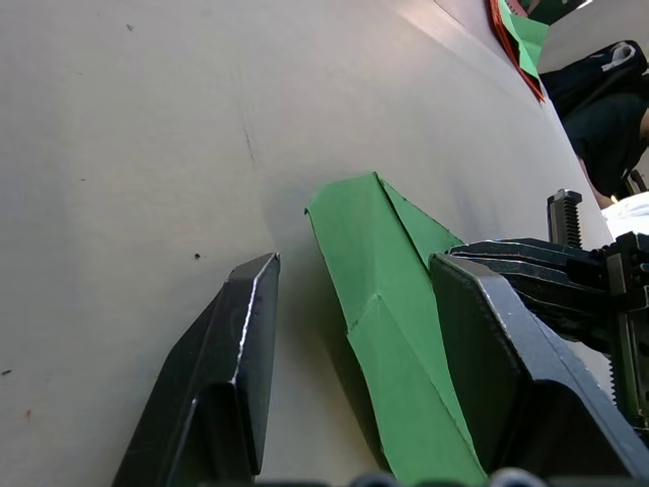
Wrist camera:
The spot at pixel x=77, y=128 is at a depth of 9.8 centimeters.
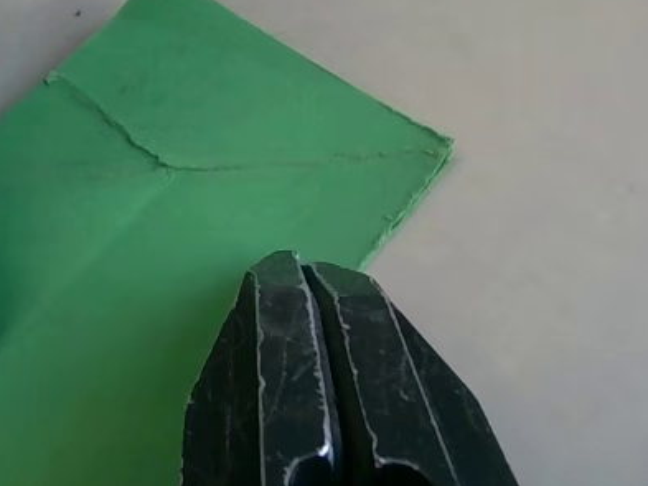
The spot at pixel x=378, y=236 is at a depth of 11.5 centimeters.
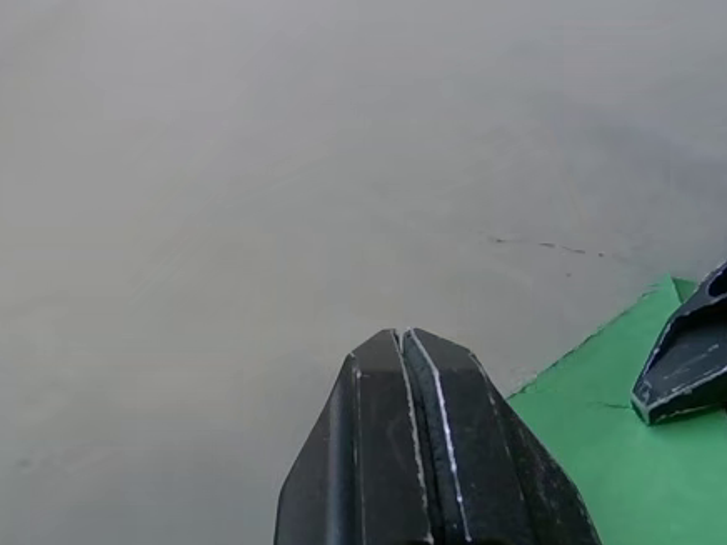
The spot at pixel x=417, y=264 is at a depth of 13.1 centimeters.
